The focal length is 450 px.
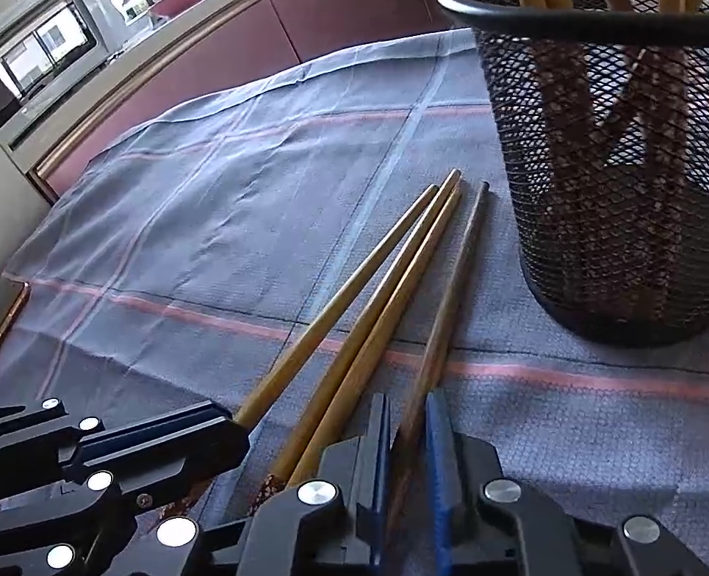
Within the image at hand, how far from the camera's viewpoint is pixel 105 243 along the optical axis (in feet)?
1.016

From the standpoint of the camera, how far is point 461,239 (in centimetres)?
16.7

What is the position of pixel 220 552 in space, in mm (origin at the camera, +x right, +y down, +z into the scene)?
(-26, 48, 70)

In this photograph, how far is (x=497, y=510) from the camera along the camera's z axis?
0.237ft

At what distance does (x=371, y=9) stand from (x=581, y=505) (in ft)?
5.520

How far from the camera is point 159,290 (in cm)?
23.2

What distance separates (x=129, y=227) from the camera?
30.4 centimetres

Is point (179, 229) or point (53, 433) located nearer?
point (53, 433)

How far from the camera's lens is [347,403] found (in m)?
0.138

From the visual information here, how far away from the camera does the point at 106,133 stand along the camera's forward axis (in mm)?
666

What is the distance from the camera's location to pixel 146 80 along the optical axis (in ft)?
2.362

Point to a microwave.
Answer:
(33, 45)

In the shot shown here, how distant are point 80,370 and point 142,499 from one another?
0.151m

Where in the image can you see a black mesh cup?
(630, 154)

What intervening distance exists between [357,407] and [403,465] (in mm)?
28

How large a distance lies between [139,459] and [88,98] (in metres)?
0.751

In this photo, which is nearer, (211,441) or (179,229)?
(211,441)

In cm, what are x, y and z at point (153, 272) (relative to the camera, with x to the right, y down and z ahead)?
(-11.8, -1.0, 24.7)

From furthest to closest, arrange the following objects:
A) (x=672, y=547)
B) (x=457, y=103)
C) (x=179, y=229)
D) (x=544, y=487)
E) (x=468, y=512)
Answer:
(x=179, y=229), (x=457, y=103), (x=544, y=487), (x=468, y=512), (x=672, y=547)
